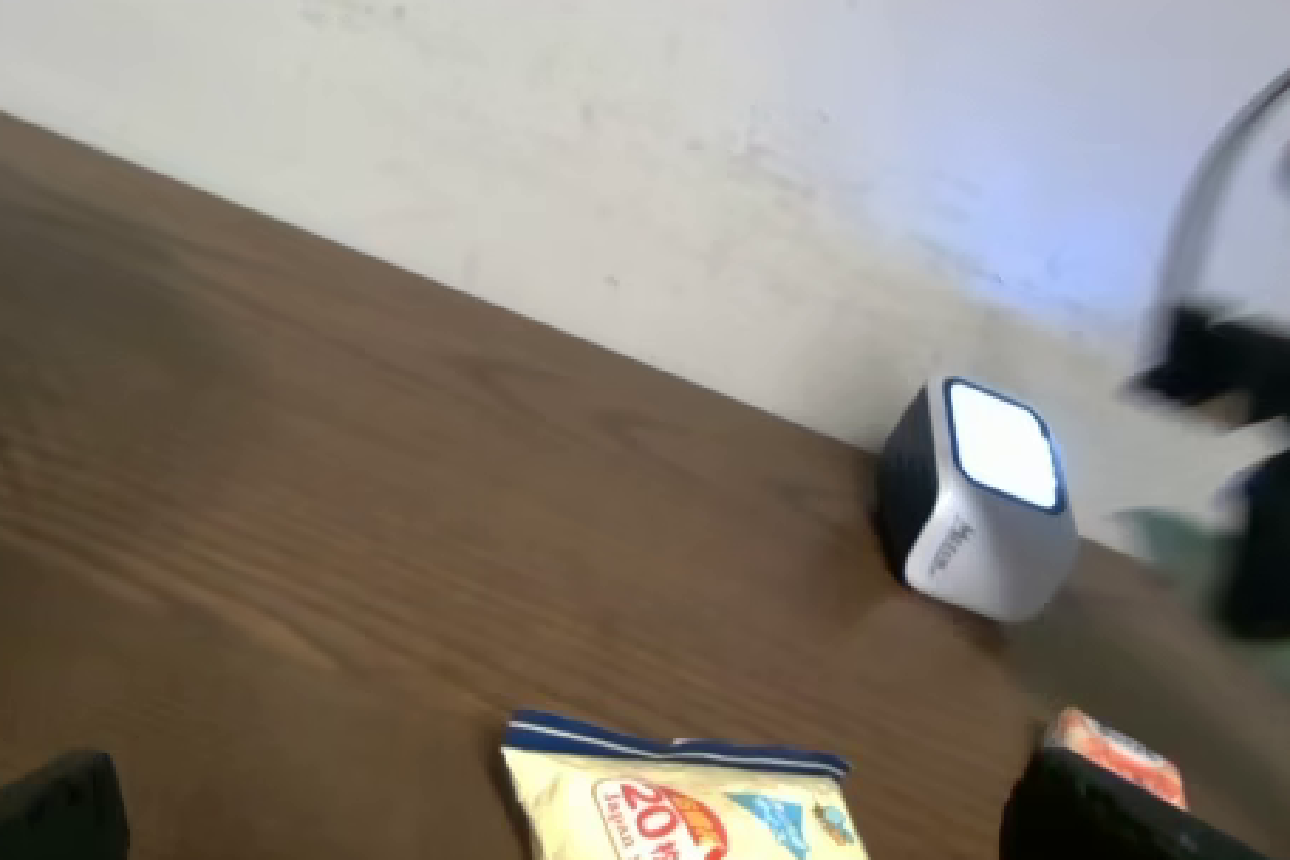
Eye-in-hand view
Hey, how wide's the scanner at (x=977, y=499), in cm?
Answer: About 11.7 centimetres.
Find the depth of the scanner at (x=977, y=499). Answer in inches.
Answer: About 18.9 inches.
